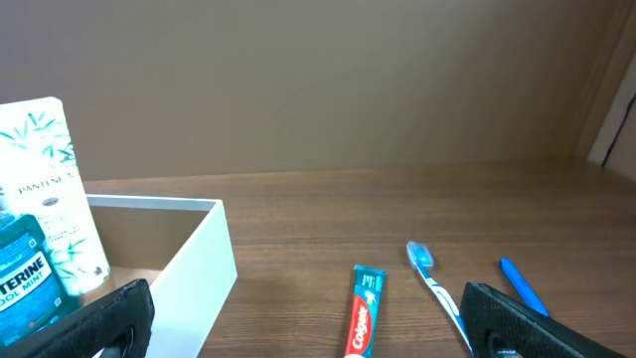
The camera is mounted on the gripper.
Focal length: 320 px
How far forward of the tool tip is the toothpaste tube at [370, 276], along the tool axis? Roughly is fine. approximately 0.20 m
From the wrist cam's point of view, where is the teal mouthwash bottle relative to the gripper's aim, horizontally and vertically? Roughly is fine. left: 0.23 m, down: 0.13 m
If I'm looking through this camera, how far away is the toothbrush at [420, 258]? Roughly is fine. approximately 0.37 m
How far left or right should I steer the arm to line up with the toothbrush at [420, 258]? Roughly is fine. right: 0.12 m
hmm, the toothpaste tube... left of my hand or right? right
if the hand moves 0.24 m straight ahead, does it still fall short of the teal mouthwash bottle no
